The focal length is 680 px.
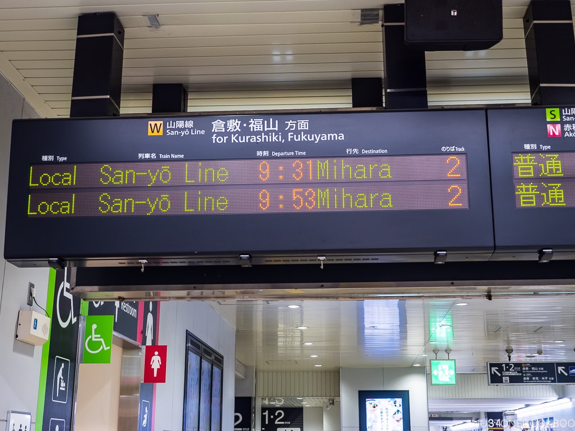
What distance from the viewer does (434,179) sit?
2.87m

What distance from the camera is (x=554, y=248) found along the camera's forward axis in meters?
2.75

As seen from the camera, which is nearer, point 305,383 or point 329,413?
point 305,383

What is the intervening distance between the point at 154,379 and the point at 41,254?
3.65m

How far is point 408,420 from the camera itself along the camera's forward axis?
1504 cm

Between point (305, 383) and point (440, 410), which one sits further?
point (440, 410)

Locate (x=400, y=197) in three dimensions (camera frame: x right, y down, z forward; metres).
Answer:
(0.48, -0.07, 2.85)

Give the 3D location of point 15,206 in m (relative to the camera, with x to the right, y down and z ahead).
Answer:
(-1.16, -0.04, 2.89)

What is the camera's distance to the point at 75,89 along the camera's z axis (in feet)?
10.7

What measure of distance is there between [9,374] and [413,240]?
2.36 metres

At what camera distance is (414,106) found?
3.14 m

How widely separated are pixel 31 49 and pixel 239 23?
3.77 ft

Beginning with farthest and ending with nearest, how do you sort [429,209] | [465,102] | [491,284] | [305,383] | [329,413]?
[329,413] → [305,383] → [465,102] → [491,284] → [429,209]

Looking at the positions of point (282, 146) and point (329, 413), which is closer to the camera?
point (282, 146)

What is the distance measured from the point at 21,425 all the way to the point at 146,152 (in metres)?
1.92

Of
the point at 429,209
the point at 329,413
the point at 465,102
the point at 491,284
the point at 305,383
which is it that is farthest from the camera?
the point at 329,413

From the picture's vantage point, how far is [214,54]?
12.0ft

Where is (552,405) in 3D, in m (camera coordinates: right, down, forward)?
(8.18, 5.88, 20.82)

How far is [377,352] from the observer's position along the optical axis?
13.2 m

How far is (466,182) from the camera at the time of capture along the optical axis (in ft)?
9.35

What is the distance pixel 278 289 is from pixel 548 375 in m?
11.2

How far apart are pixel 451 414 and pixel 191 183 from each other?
100ft

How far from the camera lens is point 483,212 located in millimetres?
2808
